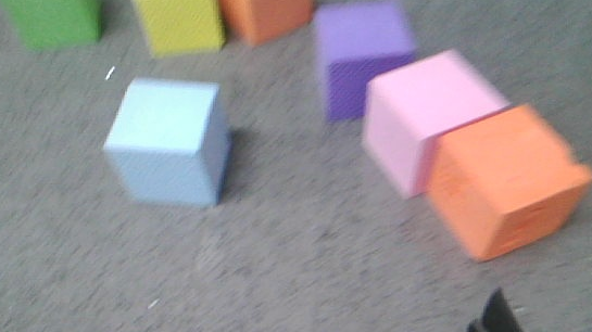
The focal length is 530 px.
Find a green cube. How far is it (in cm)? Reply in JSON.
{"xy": [53, 11], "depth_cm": 44.7}
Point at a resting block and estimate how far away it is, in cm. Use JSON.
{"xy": [167, 144], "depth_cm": 32.7}
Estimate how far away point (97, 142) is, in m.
0.410
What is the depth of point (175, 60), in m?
0.460
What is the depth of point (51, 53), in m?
0.471
